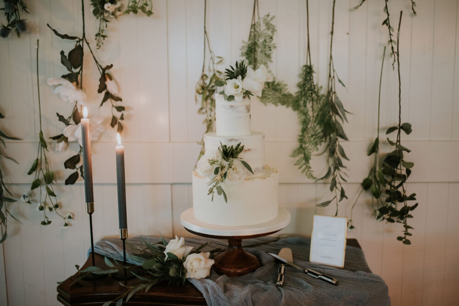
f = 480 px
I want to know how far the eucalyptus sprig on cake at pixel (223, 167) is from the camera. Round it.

Maybe 1.3 m.

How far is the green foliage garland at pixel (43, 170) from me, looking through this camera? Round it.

1.7 m, roughly.

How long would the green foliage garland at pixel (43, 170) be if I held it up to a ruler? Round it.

Roughly 0.6 m at its longest.

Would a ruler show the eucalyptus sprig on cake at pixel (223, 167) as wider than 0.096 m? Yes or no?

yes

